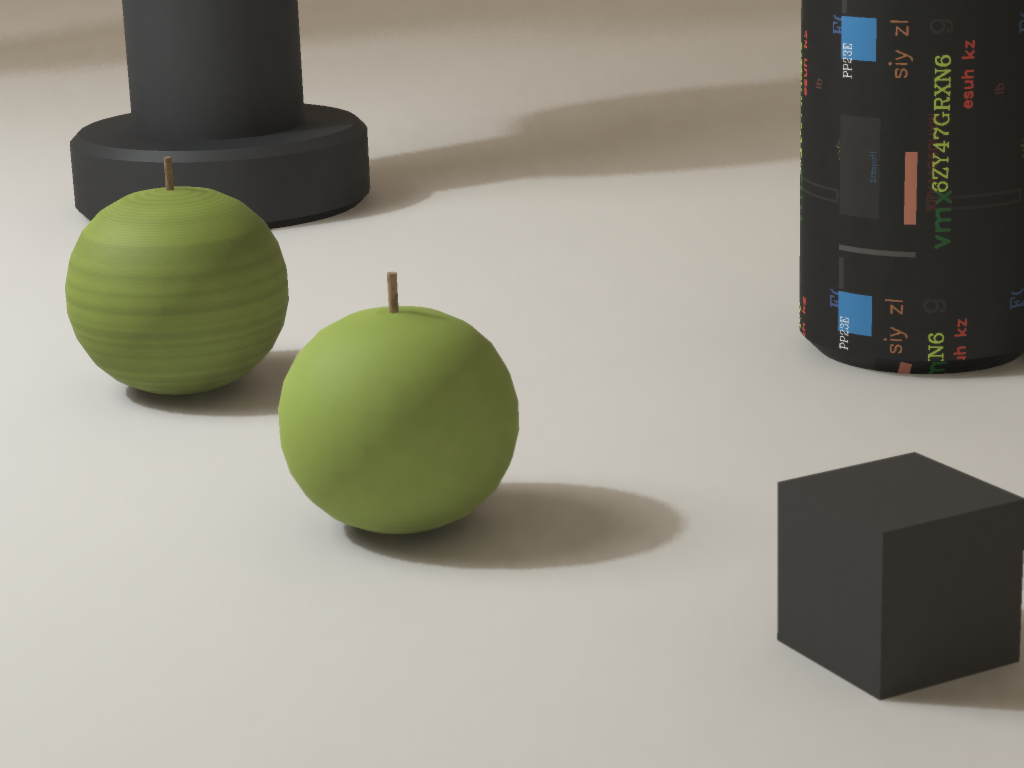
If you measured from the camera, how much farther would the surface at (69, 281) be than the block near (900, 573)? Roughly is fine.
Answer:
0.22 m
If you measured from the camera, how much farther would the surface at (107, 152) be than the surface at (394, 403)? Roughly is fine.
Answer:
0.38 m
If you measured from the camera, how much farther would the surface at (313, 116) be than the surface at (58, 327)? Roughly is fine.
Answer:
0.20 m
what is distance of the surface at (922, 659) to the camera
Roughly is fine.
Answer:
0.46 m
